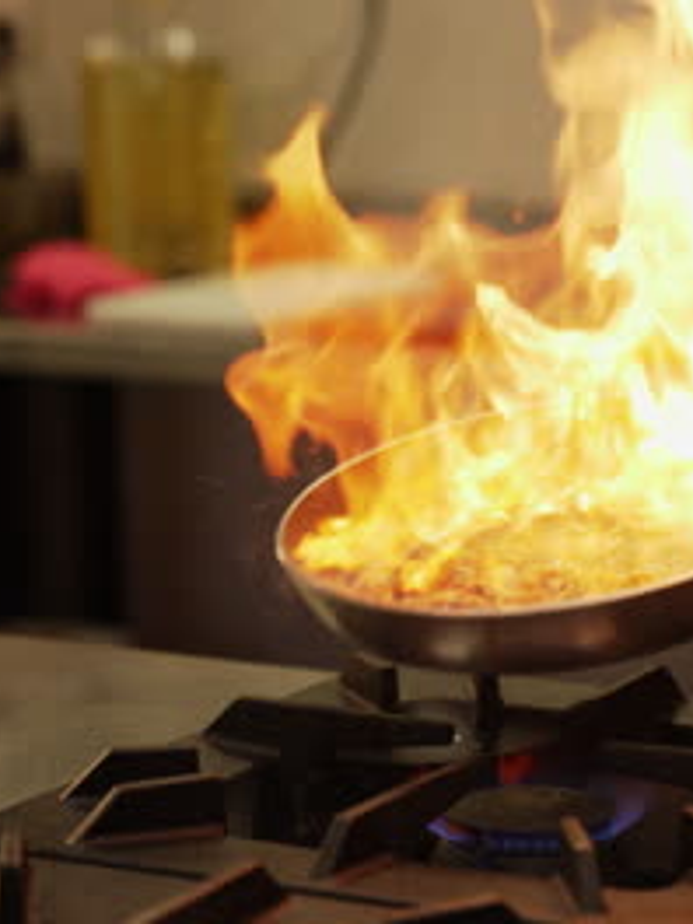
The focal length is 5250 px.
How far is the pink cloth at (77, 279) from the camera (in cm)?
452.1
